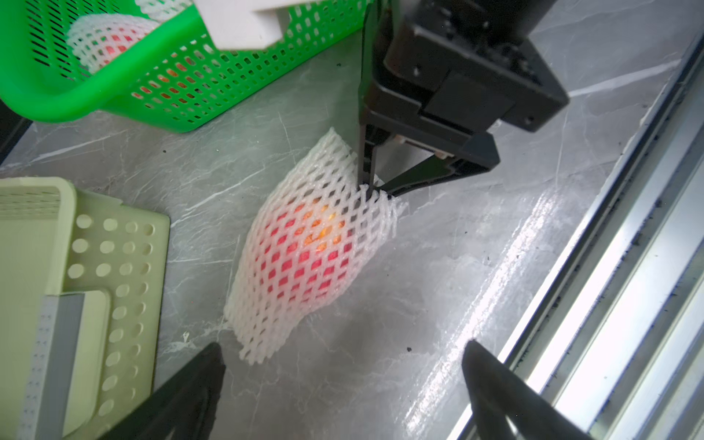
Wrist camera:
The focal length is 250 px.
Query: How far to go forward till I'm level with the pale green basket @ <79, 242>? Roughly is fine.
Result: 7 centimetres
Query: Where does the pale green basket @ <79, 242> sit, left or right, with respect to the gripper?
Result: left
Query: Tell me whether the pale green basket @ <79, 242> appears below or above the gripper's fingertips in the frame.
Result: above
